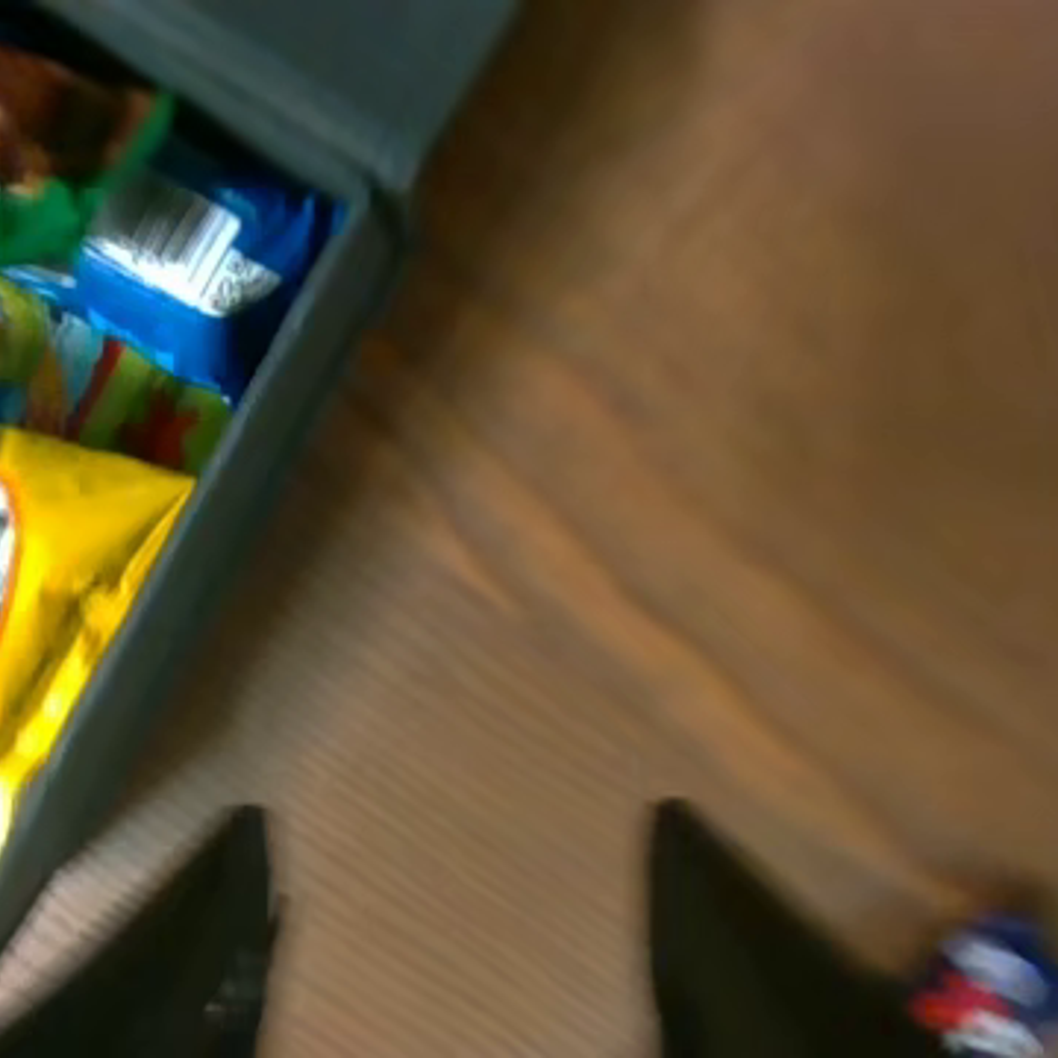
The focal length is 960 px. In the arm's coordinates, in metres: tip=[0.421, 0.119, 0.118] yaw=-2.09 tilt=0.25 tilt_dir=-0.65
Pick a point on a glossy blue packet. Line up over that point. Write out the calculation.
Glossy blue packet: pixel (994, 997)
Going straight down, the gripper lands at: (430, 577)
Gap right in the picture ≈ 0.137 m
Gap up in the picture ≈ -0.100 m
Picture right, in the arm's axes = (cos(yaw), sin(yaw)) = (cos(-2.09), sin(-2.09)) = (-0.496, -0.868)
Picture up, in the arm's axes = (-sin(yaw), cos(yaw)) = (0.868, -0.496)
Move = gap right · picture right + gap up · picture up = 0.137 · (-0.496, -0.868) + (-0.100) · (0.868, -0.496) = (-0.155, -0.069) m
Target = tip + move = (0.421, 0.119) + (-0.155, -0.069) = (0.266, 0.050) m
Distance to move = √((-0.155)² + (-0.069)²) = 0.170 m
Lined up before the move (within 0.02 m)? 0.170 ≥ 0.02, so no
